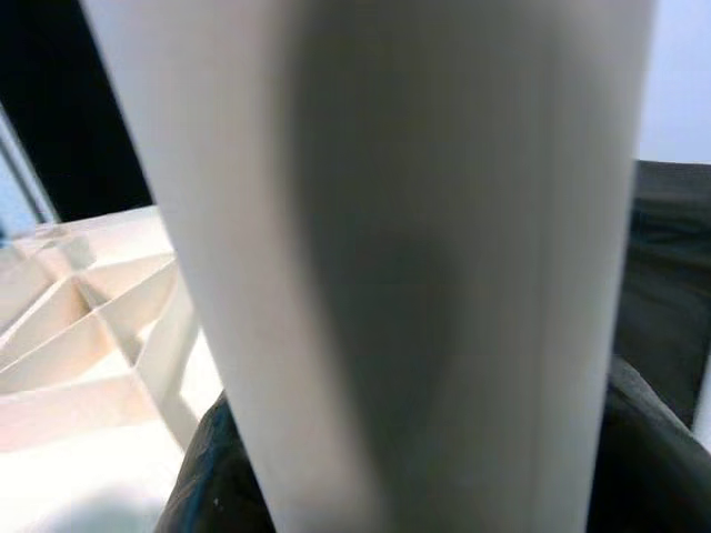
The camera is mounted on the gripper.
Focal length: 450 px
camera range to point (220, 433) = 65 mm
camera range to point (332, 180) = 47 mm
camera range to point (367, 253) = 49 mm
camera range to point (367, 189) = 47 mm
camera range to point (340, 59) = 43 mm
